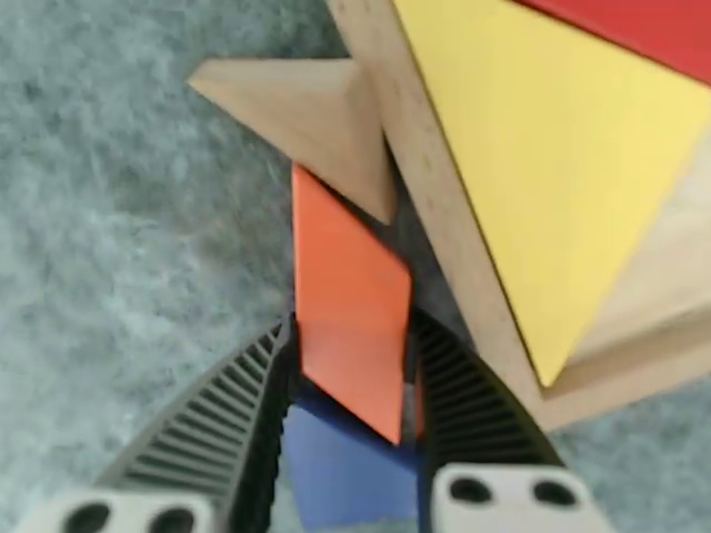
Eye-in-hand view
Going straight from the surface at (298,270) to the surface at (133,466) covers 1.7 inches.
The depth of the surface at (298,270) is 4.0 inches.
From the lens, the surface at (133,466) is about 3.2 inches away.
